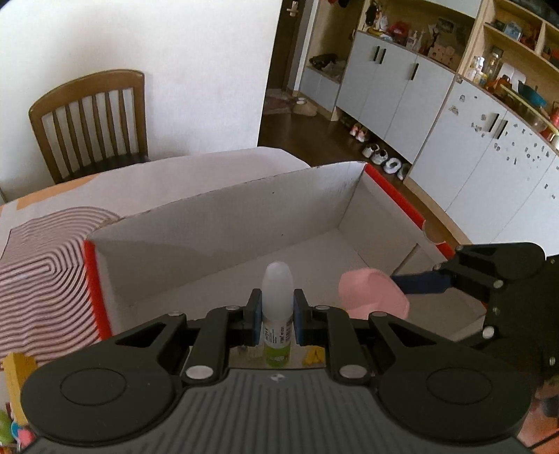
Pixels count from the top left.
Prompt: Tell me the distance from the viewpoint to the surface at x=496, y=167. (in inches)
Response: 45 in

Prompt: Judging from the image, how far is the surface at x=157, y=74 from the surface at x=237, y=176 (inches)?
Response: 29 in

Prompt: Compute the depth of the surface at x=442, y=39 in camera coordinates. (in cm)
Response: 128 cm

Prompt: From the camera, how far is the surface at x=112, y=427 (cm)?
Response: 3 cm

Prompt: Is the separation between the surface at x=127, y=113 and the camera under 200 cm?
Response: yes

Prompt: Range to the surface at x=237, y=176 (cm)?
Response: 39 cm

